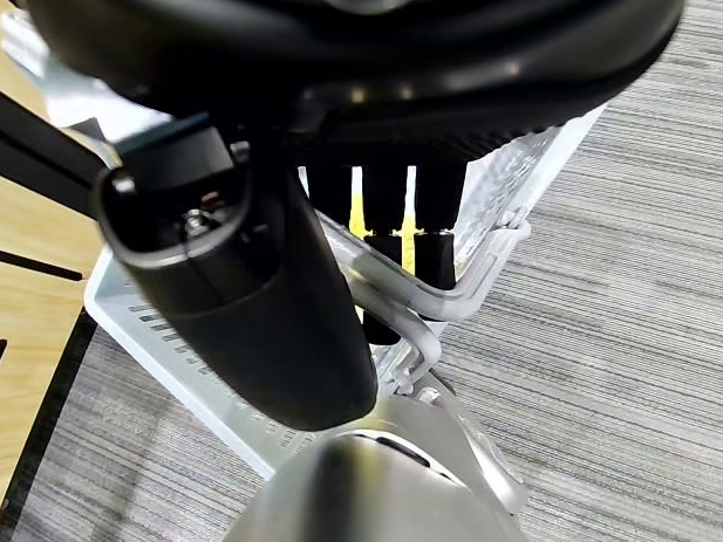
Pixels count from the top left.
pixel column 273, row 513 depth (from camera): 12.2 centimetres.
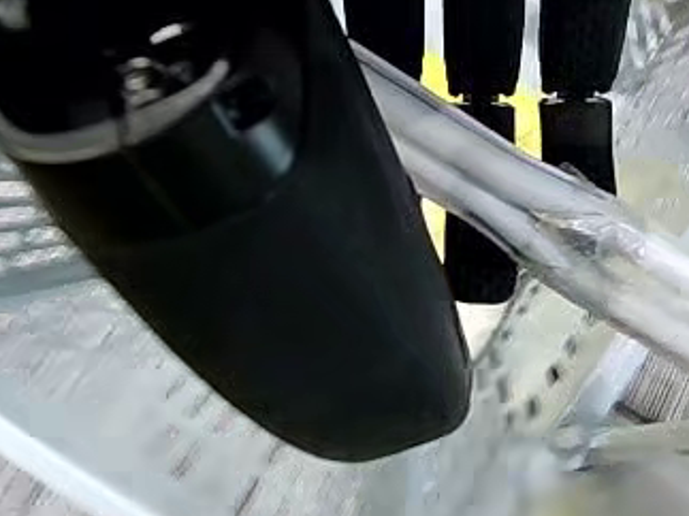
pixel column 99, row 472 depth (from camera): 26.4 centimetres.
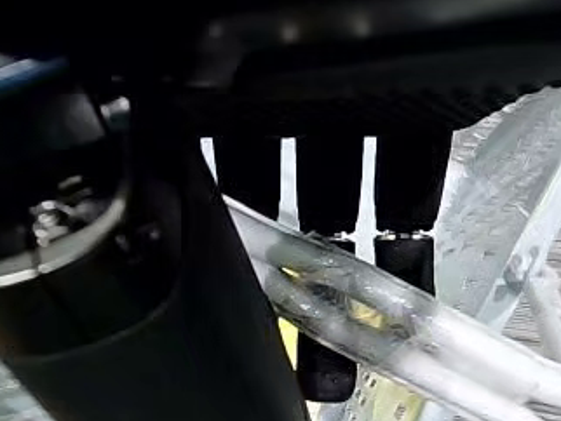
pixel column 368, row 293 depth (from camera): 10.3 centimetres.
